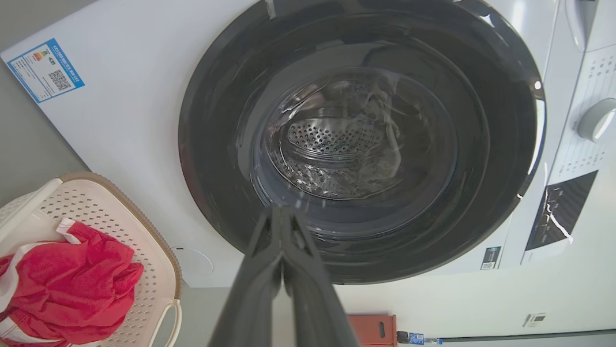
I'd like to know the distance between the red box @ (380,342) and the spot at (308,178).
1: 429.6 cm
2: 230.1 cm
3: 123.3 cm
3
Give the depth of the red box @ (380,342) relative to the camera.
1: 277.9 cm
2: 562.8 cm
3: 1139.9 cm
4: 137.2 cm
4
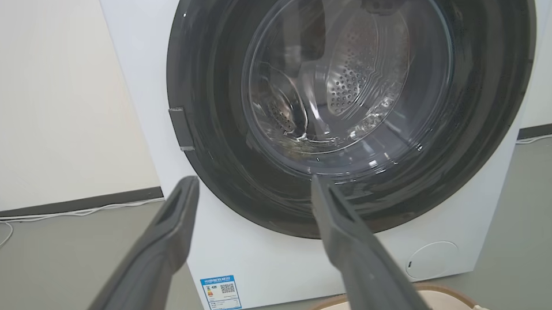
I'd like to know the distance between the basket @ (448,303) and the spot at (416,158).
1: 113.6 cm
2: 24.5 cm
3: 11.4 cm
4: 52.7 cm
2
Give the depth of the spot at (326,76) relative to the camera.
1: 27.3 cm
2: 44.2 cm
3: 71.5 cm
2
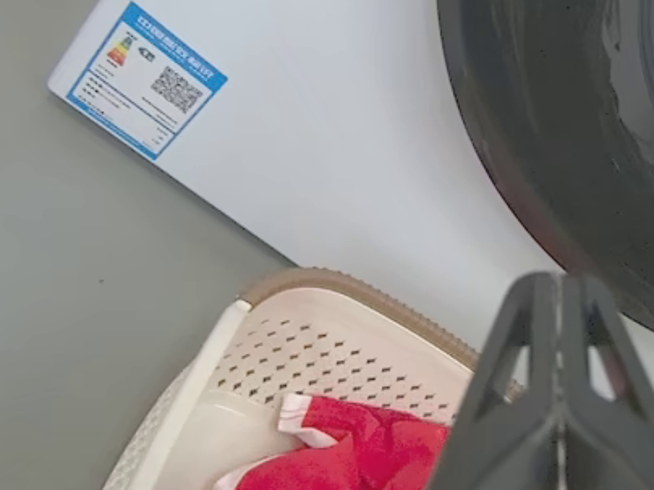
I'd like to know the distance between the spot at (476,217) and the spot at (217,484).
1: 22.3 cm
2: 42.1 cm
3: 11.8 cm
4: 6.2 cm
1
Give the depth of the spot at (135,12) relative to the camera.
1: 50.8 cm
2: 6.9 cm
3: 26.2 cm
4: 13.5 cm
1
